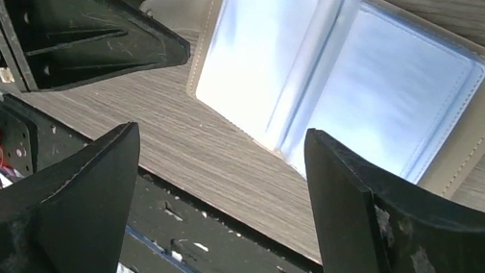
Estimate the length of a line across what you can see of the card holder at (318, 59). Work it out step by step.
Actual size ≈ 15.6 cm
Edges: (206, 24), (482, 152)
Size in pixels = √((482 − 206)² + (152 − 24)²) = 304 px
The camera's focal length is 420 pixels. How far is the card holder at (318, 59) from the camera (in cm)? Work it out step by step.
Distance = focal length × actual size ÷ size in pixels = 420 × 15.6 ÷ 304 = 21.6 cm
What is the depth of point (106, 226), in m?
0.11
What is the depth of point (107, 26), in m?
0.21
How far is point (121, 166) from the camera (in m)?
0.13
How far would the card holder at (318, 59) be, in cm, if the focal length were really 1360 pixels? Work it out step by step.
Distance = focal length × actual size ÷ size in pixels = 1360 × 15.6 ÷ 304 = 69.8 cm
